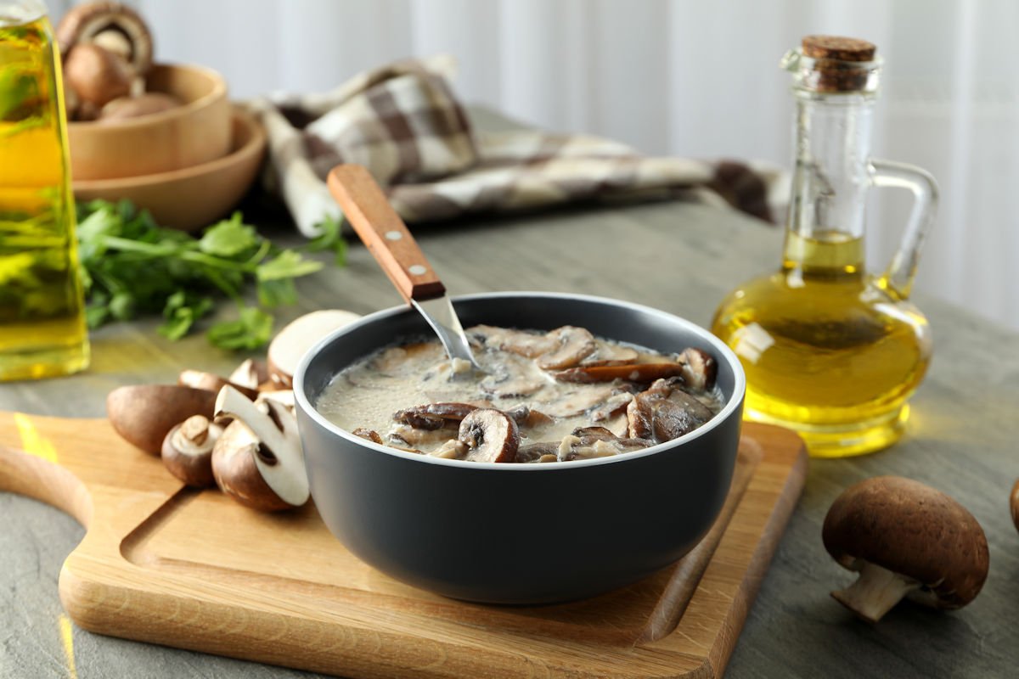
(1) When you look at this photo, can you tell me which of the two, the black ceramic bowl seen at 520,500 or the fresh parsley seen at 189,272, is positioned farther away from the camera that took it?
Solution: That's the fresh parsley.
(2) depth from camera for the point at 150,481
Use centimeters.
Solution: 70.6 centimetres, roughly.
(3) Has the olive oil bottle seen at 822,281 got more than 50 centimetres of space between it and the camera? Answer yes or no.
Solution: Yes.
